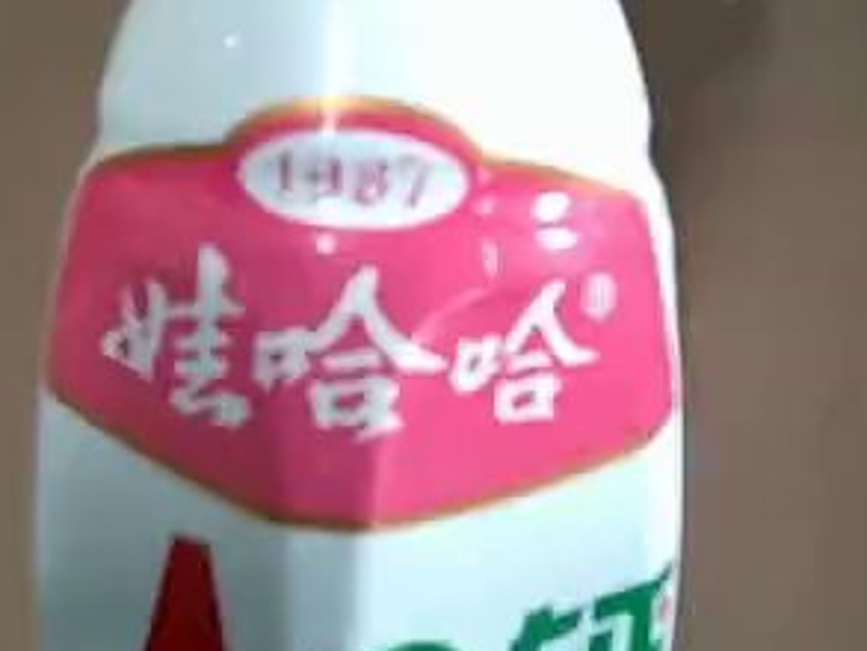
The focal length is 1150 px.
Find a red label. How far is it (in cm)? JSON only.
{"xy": [359, 324], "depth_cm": 7.4}
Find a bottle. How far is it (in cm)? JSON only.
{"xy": [359, 400], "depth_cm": 7.5}
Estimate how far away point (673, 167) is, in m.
0.216
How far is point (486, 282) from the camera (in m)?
0.078
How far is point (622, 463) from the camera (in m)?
0.089
